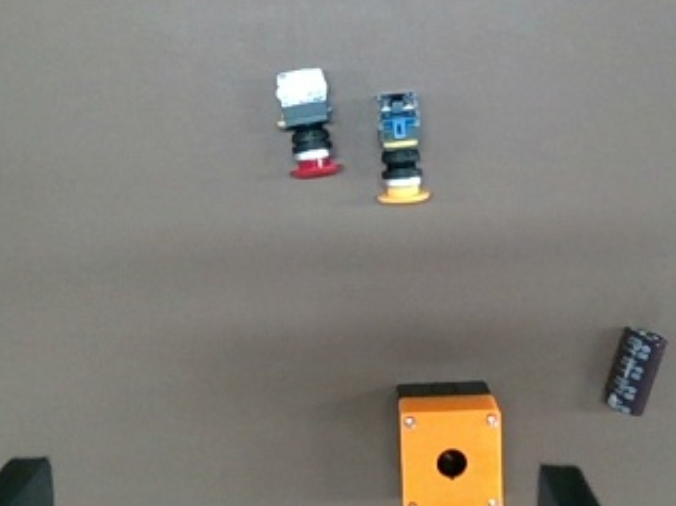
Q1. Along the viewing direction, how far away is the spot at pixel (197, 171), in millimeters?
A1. approx. 633 millimeters

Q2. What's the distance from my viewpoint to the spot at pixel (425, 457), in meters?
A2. approx. 0.605 meters

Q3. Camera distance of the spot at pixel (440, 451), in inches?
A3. approx. 23.7 inches

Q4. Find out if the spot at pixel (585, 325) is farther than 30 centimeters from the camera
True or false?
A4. true

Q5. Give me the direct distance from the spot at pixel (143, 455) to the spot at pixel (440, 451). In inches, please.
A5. approx. 9.5 inches

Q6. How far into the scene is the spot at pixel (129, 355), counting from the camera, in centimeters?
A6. approx. 66.1 centimeters

